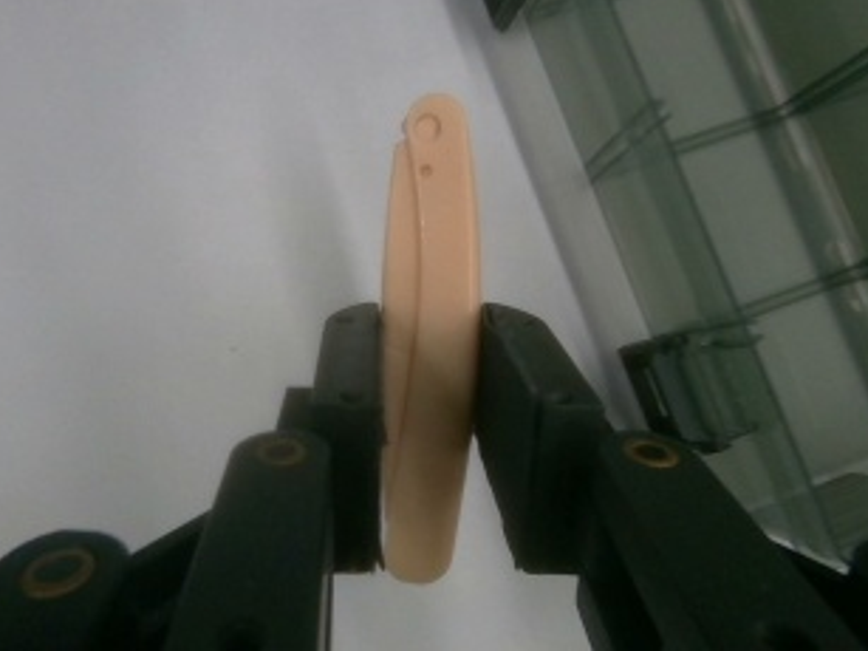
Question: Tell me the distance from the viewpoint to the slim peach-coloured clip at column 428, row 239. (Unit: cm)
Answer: approx. 8.4 centimeters

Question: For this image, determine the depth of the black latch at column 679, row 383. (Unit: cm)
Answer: approx. 13.7 centimeters

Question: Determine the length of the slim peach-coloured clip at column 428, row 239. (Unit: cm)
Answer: approx. 7.4 centimeters

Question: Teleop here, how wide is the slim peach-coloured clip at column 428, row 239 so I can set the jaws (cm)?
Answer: approx. 1.3 centimeters

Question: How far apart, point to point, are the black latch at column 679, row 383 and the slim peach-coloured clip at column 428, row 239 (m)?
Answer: approx. 0.084 meters

